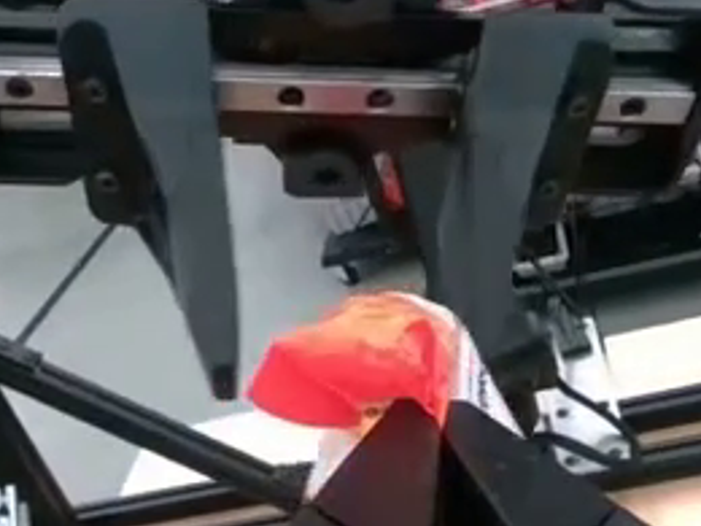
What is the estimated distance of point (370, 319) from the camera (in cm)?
11.1

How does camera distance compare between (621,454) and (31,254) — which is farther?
(31,254)

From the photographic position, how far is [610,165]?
0.230m

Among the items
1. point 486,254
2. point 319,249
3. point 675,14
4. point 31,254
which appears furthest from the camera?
point 31,254

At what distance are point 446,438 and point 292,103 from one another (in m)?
0.124

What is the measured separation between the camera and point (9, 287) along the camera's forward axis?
12.253ft

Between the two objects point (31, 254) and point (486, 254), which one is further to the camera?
point (31, 254)

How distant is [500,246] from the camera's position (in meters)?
0.160

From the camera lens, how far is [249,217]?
3632 millimetres

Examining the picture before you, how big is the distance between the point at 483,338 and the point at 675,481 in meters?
0.501

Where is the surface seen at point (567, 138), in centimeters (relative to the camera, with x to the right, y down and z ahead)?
(4.8, -2.7, 19.3)

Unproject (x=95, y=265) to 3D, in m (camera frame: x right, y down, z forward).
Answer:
(-1.102, 0.014, 3.754)

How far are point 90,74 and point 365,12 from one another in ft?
0.198

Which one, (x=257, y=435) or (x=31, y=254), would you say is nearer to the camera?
(x=257, y=435)

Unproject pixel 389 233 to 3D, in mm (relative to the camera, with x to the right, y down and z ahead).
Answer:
(121, -92, 2757)

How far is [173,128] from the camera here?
0.166m

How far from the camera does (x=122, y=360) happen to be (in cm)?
289.6

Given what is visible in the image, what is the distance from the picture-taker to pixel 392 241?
274.4 cm

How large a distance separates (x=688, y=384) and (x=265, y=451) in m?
0.351

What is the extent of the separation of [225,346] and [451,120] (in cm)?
8.9

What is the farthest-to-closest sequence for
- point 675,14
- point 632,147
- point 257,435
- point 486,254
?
point 257,435
point 632,147
point 675,14
point 486,254

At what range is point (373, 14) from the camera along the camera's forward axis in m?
0.192
